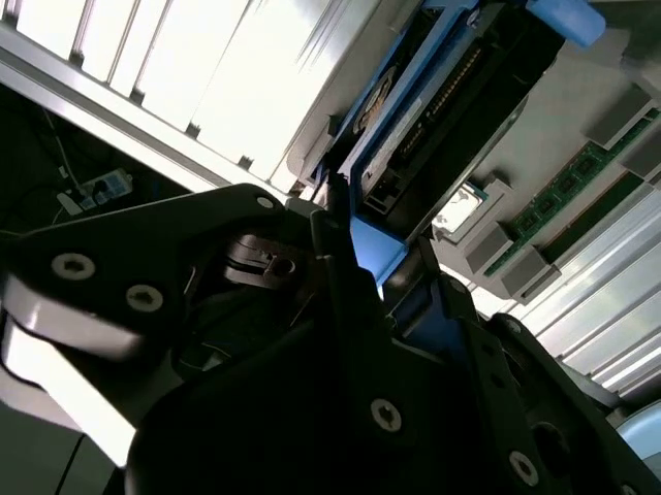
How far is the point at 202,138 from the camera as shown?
10.71 inches

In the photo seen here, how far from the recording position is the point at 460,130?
4.68 inches

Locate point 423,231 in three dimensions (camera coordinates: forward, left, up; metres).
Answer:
(0.136, -0.032, 0.005)

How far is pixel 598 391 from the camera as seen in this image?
14.94 inches

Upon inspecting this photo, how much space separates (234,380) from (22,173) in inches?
56.38

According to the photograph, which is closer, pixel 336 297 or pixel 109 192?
pixel 336 297

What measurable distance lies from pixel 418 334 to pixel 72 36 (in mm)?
267

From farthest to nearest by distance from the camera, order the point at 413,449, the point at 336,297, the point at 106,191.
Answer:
1. the point at 106,191
2. the point at 336,297
3. the point at 413,449

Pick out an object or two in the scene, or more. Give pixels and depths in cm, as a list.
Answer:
- disk (454, 93): 11.8 cm

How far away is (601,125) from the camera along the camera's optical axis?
0.798 ft

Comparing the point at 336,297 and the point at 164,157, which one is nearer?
the point at 336,297

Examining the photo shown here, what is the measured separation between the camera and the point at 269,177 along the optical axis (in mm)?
285

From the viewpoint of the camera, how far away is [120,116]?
266mm

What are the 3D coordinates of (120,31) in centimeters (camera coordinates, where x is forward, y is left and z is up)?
(24.0, 12.4, 12.7)

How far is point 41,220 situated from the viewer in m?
1.250

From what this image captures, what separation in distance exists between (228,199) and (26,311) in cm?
5.0

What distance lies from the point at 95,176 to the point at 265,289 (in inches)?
50.14

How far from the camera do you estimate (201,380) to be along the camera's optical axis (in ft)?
0.215
